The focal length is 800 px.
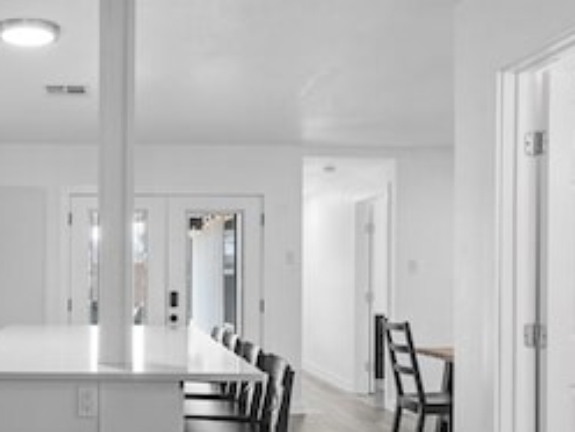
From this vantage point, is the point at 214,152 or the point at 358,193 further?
the point at 358,193

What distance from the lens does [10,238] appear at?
6668 millimetres

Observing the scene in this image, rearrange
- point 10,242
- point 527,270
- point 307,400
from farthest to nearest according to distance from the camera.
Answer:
point 307,400 → point 10,242 → point 527,270

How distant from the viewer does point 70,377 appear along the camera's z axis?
108 inches

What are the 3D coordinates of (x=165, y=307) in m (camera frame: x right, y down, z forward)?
(-1.07, 0.81, 6.98)

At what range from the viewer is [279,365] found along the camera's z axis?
3.14 m

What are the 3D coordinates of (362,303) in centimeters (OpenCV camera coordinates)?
(75, 94, 885)

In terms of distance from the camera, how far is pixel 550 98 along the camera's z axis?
3333mm

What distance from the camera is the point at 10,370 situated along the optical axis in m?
2.71

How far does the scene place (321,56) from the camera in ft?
14.7

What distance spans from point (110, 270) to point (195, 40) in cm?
145

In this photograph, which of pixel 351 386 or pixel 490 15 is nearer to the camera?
pixel 490 15

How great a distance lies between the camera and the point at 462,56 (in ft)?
12.1

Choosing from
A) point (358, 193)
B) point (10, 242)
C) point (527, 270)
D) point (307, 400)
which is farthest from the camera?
point (358, 193)

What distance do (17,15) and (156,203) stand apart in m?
3.61

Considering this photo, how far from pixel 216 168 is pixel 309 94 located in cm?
198

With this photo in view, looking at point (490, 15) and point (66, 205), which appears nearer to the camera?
point (490, 15)

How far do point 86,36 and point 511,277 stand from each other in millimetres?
2185

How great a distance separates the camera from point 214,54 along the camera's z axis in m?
4.30

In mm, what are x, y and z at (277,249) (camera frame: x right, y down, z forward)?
(-115, 300, 7155)

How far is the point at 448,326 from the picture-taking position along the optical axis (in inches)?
324

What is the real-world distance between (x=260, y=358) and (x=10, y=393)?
1150 millimetres

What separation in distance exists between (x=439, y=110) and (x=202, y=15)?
2.84 metres
